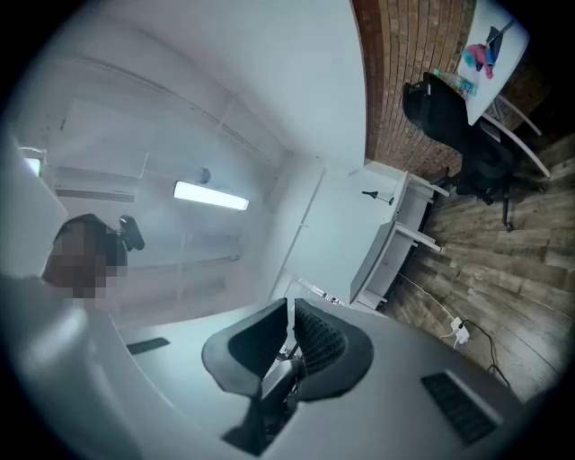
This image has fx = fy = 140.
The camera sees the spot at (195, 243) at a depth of 207 centimetres.
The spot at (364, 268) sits 175 centimetres from the camera.
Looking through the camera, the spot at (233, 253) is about 308 centimetres away.
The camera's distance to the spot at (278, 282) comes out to 271 centimetres.
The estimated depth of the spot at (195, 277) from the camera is 237 centimetres.
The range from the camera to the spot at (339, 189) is 225 centimetres.
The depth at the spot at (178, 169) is 121 centimetres.
